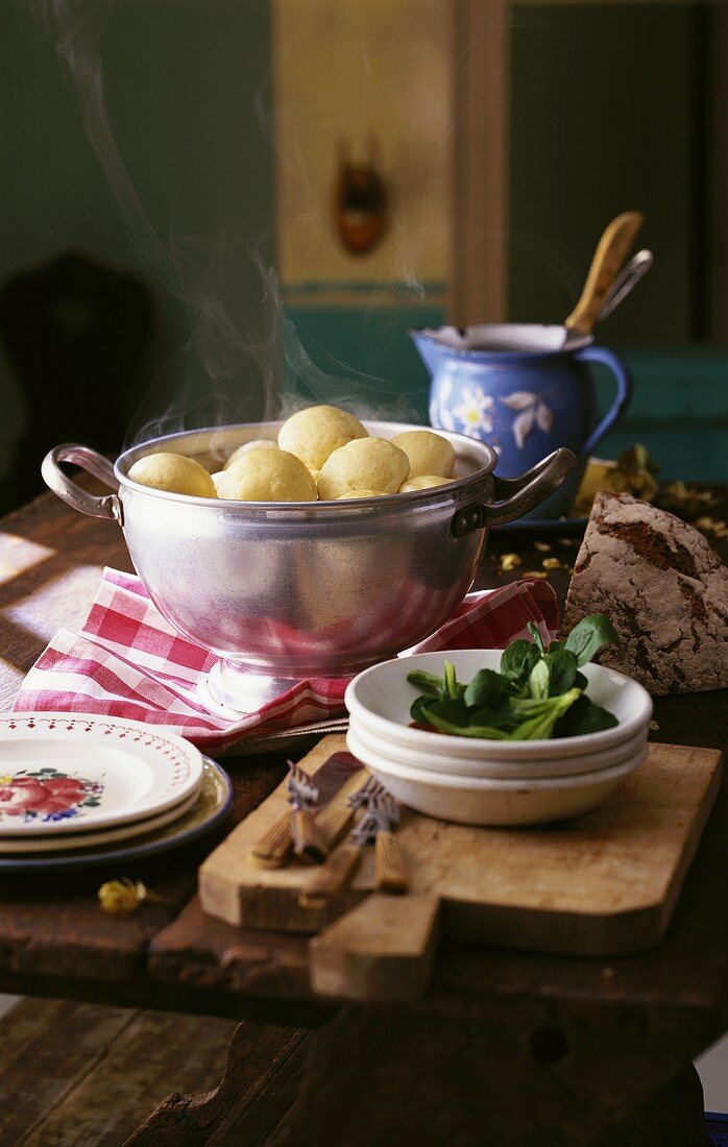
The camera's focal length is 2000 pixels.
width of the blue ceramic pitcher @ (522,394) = 19.1 cm
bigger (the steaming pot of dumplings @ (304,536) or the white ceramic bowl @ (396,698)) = The steaming pot of dumplings
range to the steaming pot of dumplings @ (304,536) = 118.4 cm
